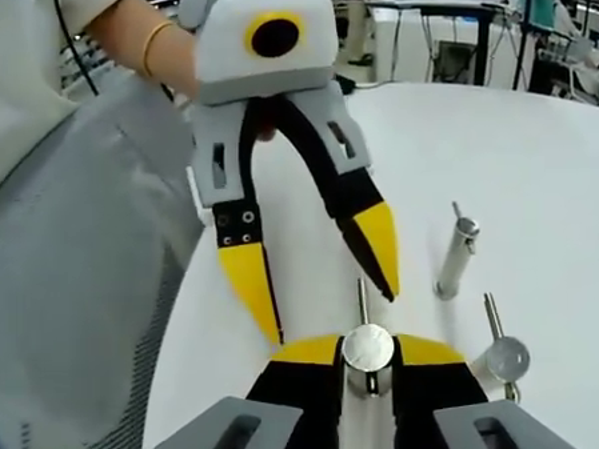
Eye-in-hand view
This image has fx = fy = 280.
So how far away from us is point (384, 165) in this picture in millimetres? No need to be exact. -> 277
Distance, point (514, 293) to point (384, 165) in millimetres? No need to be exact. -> 179
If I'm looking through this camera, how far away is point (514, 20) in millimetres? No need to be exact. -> 1175
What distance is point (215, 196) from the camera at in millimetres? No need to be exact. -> 130
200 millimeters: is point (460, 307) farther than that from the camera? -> No
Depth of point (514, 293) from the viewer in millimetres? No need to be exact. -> 149
